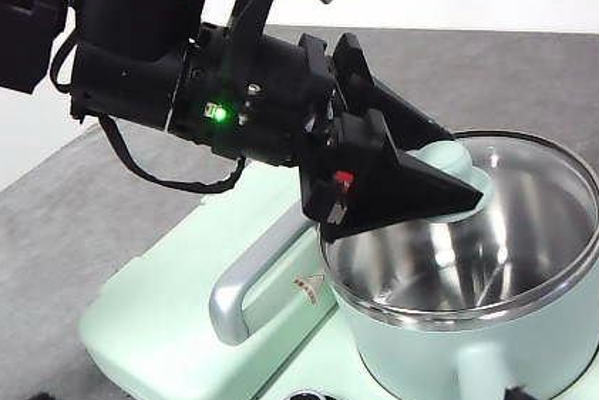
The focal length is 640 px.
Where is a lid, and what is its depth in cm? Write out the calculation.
Location: (549, 204)
Endpoints: (377, 318), (580, 160)
Apparent span = √((580 - 377)² + (318 - 160)²) = 257 px
True span ≈ 14.1 cm
Distance = focal length · true span / apparent span = 640 · 14.1 / 257 = 35.1 cm
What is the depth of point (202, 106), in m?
0.30
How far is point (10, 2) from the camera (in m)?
0.28
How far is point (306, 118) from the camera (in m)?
0.30
